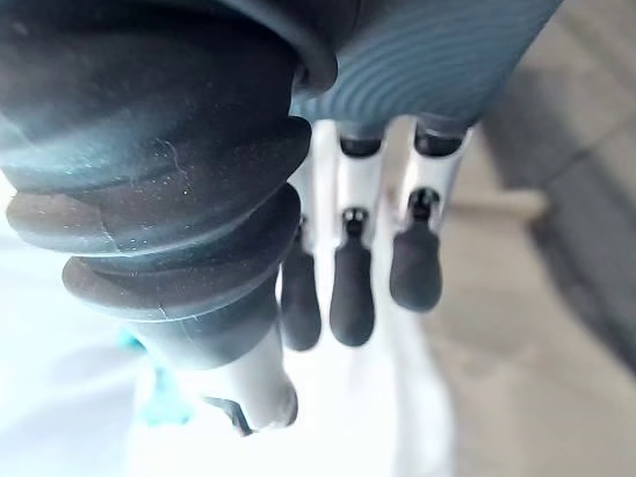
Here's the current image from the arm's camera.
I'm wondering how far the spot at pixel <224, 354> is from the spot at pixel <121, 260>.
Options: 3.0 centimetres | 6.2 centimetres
3.0 centimetres
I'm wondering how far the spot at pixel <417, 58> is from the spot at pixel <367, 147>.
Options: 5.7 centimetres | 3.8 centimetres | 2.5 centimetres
5.7 centimetres
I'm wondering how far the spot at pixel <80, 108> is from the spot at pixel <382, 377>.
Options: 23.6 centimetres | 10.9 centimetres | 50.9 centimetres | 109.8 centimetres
23.6 centimetres
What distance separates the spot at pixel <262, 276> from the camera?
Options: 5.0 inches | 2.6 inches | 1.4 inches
2.6 inches
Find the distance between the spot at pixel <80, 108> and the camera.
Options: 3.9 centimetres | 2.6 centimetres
3.9 centimetres
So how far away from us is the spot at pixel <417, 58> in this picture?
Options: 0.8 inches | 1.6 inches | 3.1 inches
3.1 inches
